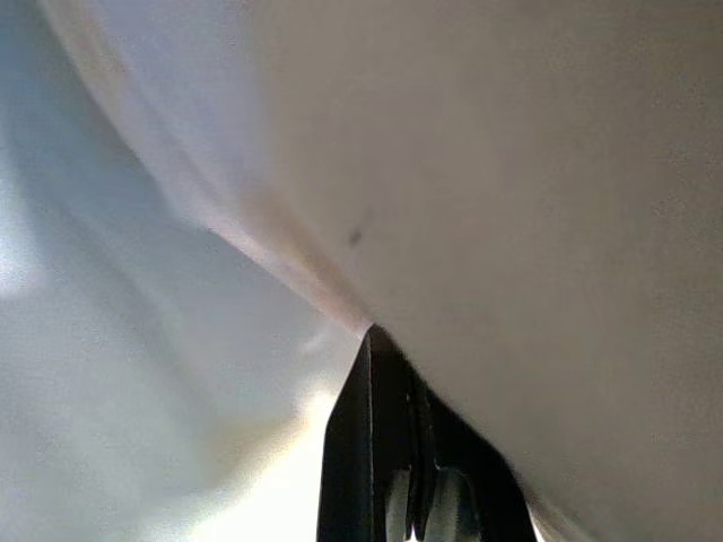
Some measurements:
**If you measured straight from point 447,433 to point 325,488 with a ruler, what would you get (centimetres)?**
2.0 cm

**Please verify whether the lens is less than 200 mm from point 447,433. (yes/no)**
yes

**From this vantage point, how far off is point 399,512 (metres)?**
0.071 m

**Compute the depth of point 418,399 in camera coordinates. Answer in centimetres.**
7.5 cm

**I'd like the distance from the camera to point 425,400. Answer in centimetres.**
7.5 cm

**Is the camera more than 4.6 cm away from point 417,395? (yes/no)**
yes

